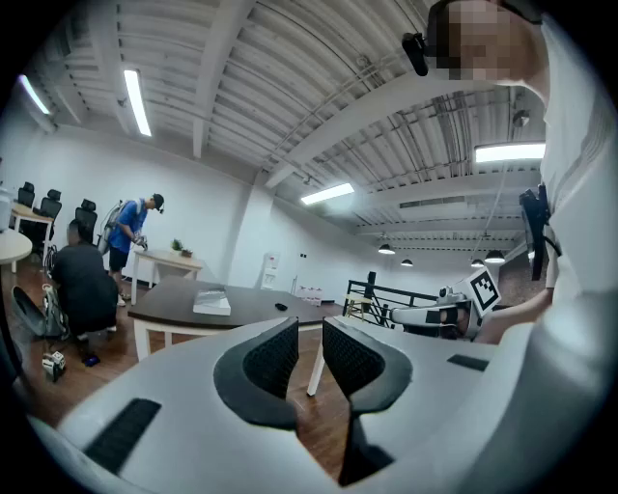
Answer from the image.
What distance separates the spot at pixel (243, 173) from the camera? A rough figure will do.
9 feet
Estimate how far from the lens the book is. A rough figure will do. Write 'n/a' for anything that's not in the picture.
2 feet
